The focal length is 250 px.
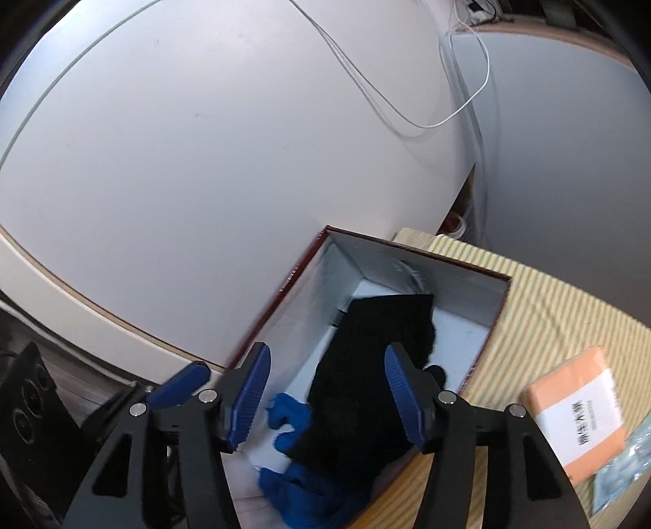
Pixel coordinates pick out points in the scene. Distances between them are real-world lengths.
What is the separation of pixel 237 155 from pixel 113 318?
0.548ft

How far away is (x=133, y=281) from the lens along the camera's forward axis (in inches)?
5.99

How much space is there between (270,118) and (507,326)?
0.293 meters

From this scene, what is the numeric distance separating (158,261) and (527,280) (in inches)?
13.76

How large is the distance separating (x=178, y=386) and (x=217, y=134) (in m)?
0.182

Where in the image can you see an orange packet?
(577,411)

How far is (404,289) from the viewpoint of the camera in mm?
263

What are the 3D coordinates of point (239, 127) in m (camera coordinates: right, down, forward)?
(-0.071, -0.124, 0.164)

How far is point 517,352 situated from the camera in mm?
184

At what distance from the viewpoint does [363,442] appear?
174 millimetres

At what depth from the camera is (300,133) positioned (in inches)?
7.88

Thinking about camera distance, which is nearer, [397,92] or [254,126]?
[254,126]

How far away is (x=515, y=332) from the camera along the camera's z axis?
195mm

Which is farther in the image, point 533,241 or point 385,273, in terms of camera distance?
point 533,241

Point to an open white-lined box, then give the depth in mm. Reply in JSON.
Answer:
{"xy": [419, 260], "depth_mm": 188}

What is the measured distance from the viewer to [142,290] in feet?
0.524

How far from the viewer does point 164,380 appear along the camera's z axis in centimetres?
18.6

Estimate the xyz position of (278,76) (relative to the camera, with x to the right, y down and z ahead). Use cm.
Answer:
(-4.3, -18.0, 16.0)

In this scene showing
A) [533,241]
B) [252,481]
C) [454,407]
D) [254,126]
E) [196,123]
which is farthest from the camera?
[533,241]

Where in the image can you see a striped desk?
(570, 317)

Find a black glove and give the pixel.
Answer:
(435, 372)
